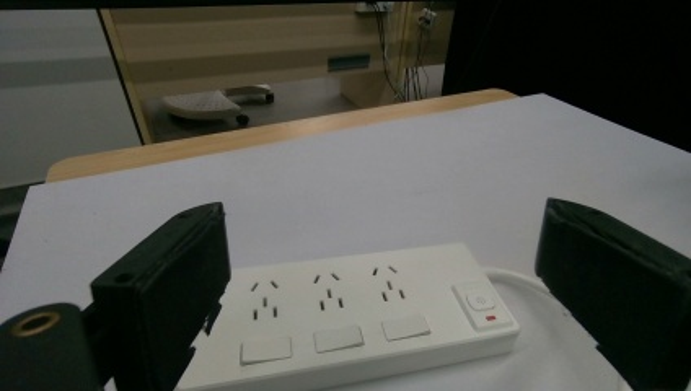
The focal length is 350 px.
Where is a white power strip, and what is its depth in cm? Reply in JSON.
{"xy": [359, 313], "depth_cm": 23.4}
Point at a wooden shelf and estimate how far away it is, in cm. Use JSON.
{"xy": [349, 64], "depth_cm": 158.4}
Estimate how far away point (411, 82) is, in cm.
176.6
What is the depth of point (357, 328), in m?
0.22
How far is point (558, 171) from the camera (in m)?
0.44
